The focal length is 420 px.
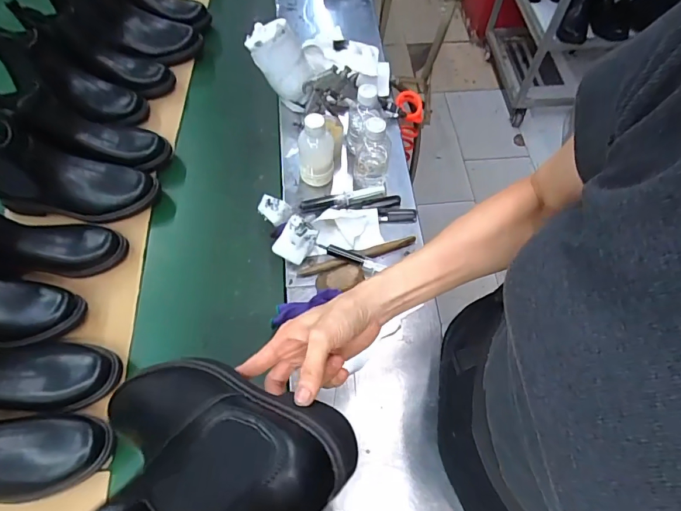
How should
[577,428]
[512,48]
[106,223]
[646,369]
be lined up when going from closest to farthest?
1. [646,369]
2. [577,428]
3. [106,223]
4. [512,48]

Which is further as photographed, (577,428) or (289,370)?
(289,370)

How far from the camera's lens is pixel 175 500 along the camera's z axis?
10.53 inches

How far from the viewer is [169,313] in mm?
693

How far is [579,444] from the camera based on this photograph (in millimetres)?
213

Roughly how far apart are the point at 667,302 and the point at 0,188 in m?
0.888

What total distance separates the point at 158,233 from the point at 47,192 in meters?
0.176

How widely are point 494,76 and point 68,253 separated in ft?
6.921

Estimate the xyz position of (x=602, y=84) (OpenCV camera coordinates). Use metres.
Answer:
(0.167, -0.109, 0.259)

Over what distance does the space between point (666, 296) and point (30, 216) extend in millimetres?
911

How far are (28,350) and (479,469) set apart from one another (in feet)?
1.968

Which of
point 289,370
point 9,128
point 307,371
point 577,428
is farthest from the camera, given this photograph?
point 9,128

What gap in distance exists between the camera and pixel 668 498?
175 mm

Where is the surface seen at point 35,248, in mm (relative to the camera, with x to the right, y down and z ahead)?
(-455, -11, 651)

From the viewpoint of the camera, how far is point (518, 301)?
258 millimetres

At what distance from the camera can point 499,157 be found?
183.5 centimetres

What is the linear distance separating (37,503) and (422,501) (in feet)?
1.589

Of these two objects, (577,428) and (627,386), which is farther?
(577,428)

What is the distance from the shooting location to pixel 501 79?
7.078ft

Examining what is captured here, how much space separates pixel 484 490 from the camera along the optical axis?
0.376m

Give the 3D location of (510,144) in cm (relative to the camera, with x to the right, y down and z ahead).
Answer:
(76.9, -50.0, 185.5)

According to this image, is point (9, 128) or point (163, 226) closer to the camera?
point (9, 128)

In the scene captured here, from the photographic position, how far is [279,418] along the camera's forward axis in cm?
33.0
